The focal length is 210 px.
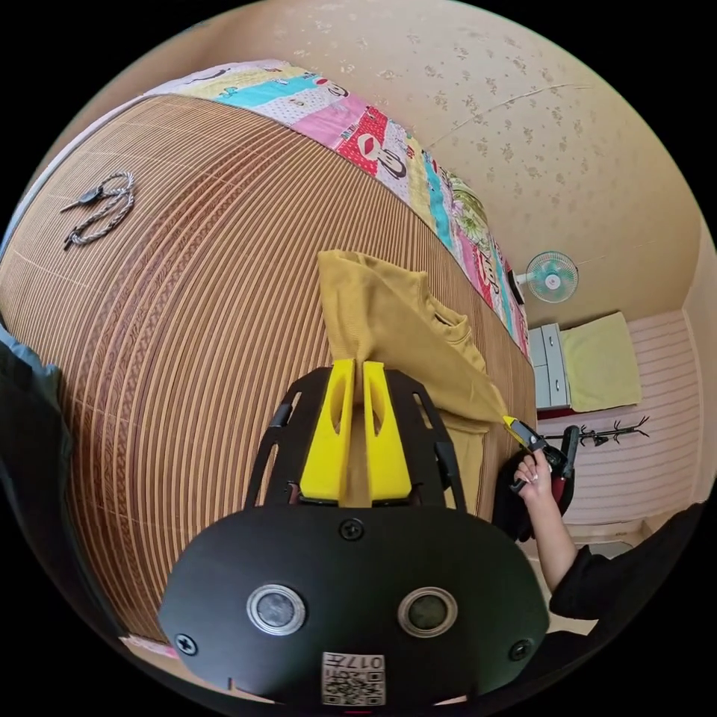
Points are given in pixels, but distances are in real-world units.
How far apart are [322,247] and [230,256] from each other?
4.66 inches

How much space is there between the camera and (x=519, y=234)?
1018mm

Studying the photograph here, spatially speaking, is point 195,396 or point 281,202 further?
point 281,202

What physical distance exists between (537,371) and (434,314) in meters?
2.252

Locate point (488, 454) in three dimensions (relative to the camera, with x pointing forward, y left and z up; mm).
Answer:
(503, -360, -251)

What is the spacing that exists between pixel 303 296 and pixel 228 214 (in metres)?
0.138

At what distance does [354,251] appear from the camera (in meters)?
0.282

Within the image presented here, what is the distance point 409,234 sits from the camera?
0.391 m

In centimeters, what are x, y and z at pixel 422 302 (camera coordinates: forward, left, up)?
(33.4, -10.2, 10.5)

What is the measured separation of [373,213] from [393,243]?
0.069 meters

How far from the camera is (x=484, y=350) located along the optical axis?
22.65 inches

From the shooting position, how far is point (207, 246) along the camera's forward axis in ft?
0.525

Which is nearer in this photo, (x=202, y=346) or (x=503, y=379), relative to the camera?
(x=202, y=346)

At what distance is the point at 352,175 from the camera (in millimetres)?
316

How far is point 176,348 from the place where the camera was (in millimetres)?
139

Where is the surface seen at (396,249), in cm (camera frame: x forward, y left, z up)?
(34.9, -6.5, 21.2)

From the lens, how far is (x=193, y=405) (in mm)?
144

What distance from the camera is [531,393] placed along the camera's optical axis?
1017mm

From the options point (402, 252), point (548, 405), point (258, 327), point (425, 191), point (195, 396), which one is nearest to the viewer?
point (195, 396)

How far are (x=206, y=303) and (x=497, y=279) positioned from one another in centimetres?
120.6

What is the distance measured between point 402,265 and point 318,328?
22.1 centimetres

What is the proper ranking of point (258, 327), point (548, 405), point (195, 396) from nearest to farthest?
point (195, 396) → point (258, 327) → point (548, 405)

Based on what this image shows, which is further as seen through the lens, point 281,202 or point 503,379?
point 503,379
